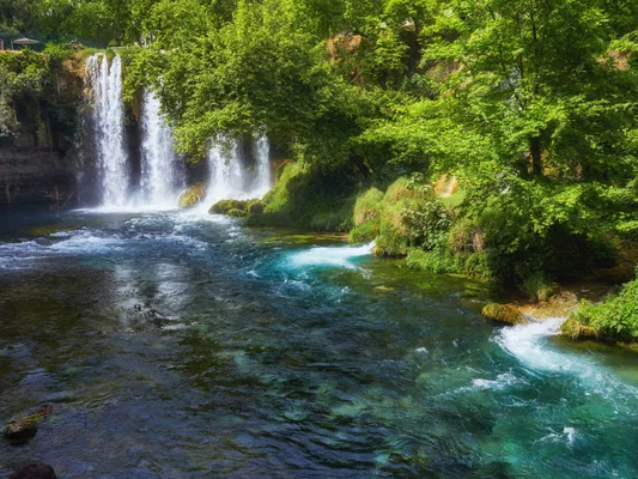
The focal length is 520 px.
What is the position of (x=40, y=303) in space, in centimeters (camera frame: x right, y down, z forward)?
(-836, 192, 1588)

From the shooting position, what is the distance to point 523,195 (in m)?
13.4

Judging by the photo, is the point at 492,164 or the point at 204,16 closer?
the point at 492,164

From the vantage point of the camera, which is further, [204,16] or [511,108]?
[204,16]

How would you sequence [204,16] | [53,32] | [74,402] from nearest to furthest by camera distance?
1. [74,402]
2. [204,16]
3. [53,32]

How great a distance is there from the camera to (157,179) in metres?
40.0

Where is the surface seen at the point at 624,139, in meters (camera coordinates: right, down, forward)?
(7.63, -2.50, 12.88)

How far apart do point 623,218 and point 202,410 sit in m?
10.4

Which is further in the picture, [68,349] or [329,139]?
[329,139]

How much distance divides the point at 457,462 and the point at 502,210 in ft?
32.4

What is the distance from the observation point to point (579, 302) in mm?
13241

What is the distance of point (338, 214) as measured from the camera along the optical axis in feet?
88.4

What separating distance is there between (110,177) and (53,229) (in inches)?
503

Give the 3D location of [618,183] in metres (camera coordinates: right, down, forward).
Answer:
(7.70, -1.43, 13.26)

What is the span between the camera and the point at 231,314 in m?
14.6

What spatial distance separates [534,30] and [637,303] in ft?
24.9

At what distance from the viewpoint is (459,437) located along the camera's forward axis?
8424mm

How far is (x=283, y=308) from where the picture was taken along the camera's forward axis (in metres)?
15.1

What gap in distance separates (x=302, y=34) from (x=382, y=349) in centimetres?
2314

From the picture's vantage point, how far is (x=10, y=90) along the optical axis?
3694 cm

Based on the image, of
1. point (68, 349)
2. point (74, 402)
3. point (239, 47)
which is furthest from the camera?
point (239, 47)

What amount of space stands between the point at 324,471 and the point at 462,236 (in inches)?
470

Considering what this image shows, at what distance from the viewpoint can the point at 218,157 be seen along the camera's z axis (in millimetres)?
38219
